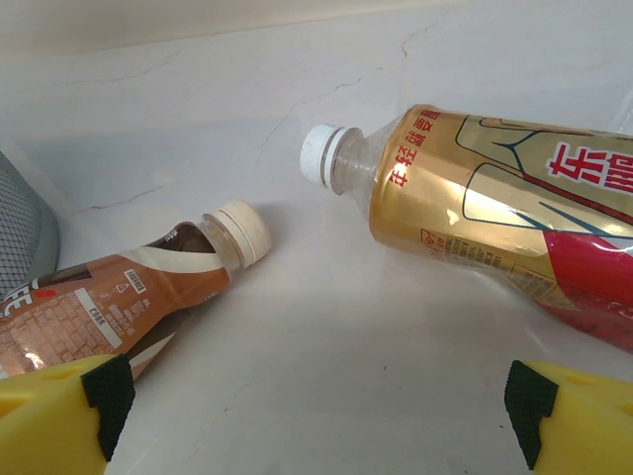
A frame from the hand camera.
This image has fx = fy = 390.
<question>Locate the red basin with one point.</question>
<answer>This image doesn't seem to have a red basin in it.</answer>
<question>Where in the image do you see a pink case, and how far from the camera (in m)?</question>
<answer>There isn't a pink case in this view.</answer>
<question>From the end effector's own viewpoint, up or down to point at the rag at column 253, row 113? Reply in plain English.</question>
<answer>I can't find the rag in this picture.</answer>
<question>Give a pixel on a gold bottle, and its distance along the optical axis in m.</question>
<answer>column 475, row 198, 0.132 meters</answer>
